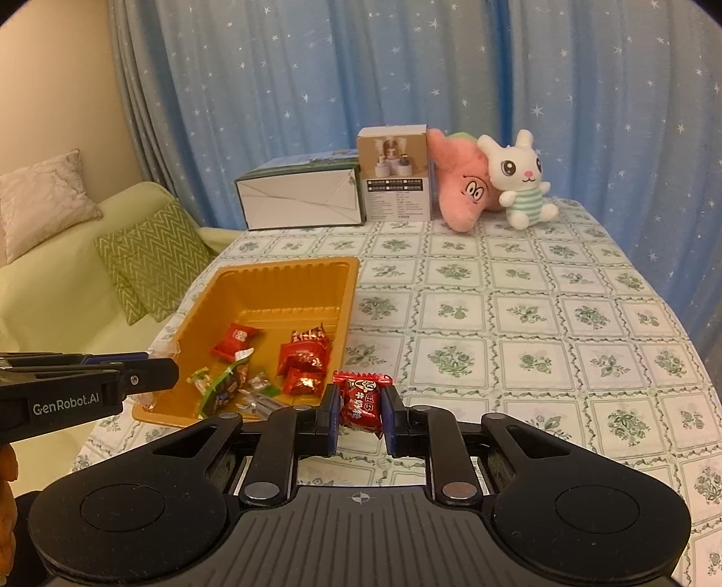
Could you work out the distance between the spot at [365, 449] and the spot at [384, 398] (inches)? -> 7.8 in
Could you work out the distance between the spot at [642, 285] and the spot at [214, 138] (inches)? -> 56.7 in
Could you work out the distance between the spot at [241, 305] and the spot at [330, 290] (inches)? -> 5.6 in
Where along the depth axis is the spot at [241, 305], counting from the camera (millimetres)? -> 492 mm
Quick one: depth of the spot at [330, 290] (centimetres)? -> 46.8 cm
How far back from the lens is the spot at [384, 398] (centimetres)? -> 12.8 cm
